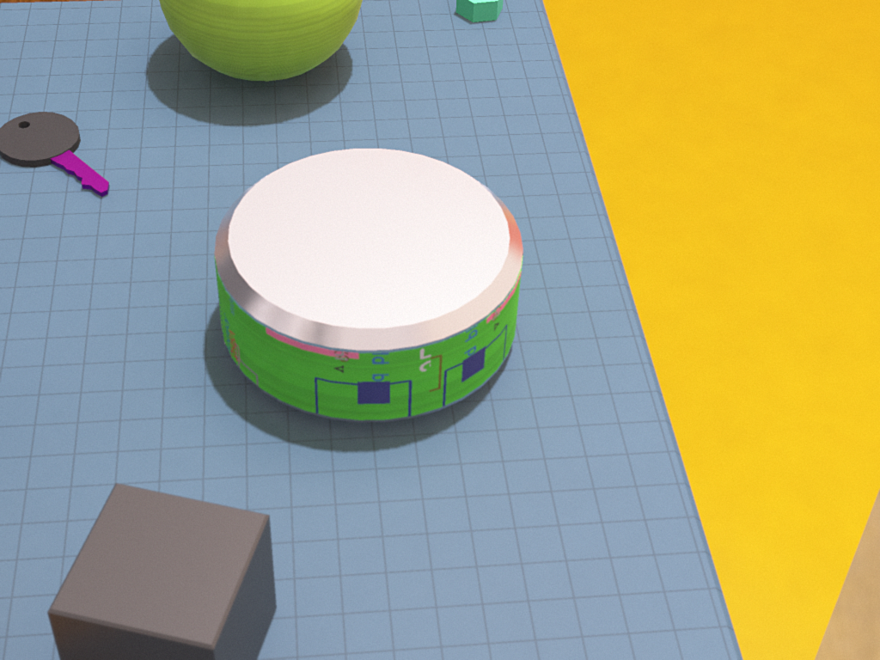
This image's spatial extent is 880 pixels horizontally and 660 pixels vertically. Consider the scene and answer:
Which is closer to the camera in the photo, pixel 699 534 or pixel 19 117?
pixel 699 534

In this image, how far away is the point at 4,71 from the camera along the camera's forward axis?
1.646 ft

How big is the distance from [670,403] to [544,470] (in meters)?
1.135

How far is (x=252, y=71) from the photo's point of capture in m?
0.480

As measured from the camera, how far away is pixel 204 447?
1.237 ft

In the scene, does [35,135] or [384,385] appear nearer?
[384,385]

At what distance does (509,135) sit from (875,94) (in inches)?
61.70

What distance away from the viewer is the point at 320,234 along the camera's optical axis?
38.8 centimetres

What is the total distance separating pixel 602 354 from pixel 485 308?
0.051 metres

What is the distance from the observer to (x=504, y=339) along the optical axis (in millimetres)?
392

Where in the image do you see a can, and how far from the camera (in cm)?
(368, 284), 37.4 cm

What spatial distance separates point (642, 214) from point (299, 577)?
1413 mm

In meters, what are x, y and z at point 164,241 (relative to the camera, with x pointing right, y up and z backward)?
(-0.085, 0.027, -0.438)

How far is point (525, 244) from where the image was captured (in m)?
0.442

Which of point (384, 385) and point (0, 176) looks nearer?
point (384, 385)

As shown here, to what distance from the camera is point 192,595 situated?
0.298m

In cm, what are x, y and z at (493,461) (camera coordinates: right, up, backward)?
(1.4, -3.5, -37.7)

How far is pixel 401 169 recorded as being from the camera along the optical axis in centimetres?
41.0
